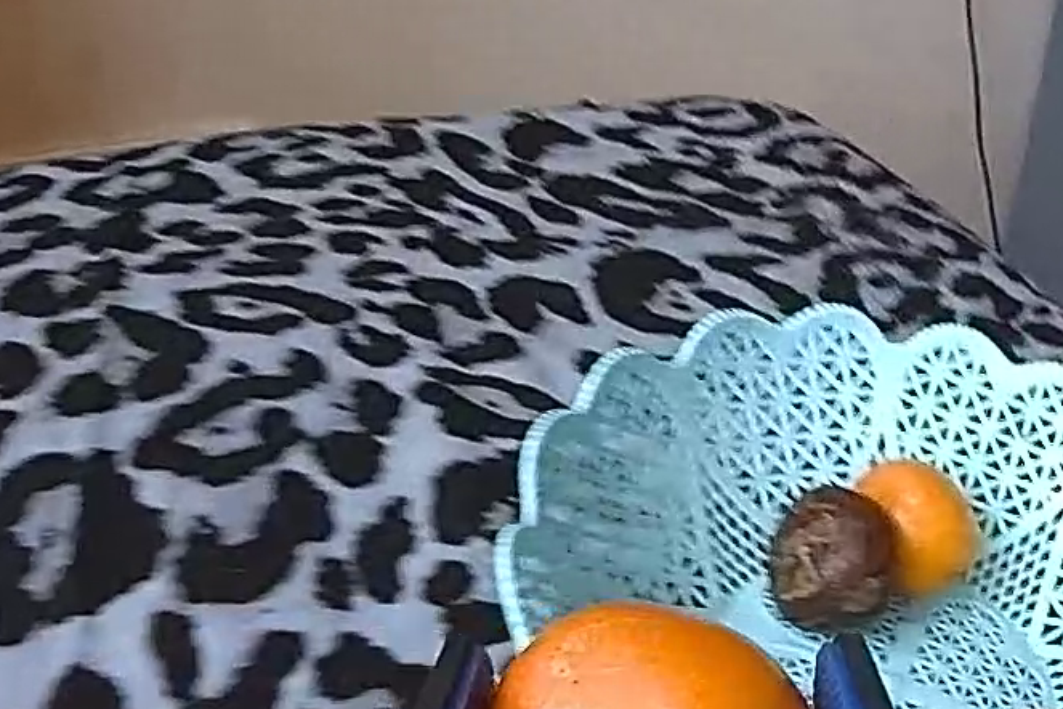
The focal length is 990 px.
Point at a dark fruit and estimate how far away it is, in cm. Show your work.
Position in the image: (837, 541)
Edges: (770, 558), (895, 558)
Size in pixels = 895 - 770 = 125 px
Physical size ≈ 3.6 cm
Depth = focal length × physical size / size in pixels = 990 × 3.6 / 125 = 28.5 cm
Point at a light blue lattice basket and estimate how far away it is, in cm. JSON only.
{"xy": [659, 490], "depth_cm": 28.7}
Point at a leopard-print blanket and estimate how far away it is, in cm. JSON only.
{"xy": [116, 475], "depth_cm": 28.7}
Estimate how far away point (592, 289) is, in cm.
40.7
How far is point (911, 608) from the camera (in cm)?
28.8
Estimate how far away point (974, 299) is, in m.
0.438
